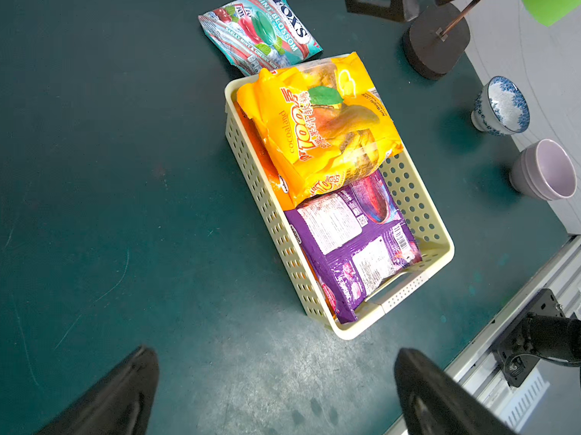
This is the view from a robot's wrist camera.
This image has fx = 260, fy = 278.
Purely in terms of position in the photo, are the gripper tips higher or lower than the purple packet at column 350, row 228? The gripper tips are lower in the photo.
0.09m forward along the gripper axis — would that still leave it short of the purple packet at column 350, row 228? Yes.
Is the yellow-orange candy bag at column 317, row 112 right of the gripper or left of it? I'm going with right.
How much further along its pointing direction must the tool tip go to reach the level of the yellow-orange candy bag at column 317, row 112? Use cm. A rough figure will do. 23cm.
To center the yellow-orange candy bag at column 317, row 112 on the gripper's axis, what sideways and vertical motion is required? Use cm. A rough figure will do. Shift 4cm right and 6cm up.
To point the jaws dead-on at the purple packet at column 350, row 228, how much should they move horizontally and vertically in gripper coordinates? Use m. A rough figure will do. Go 0.09m right and 0.06m down.
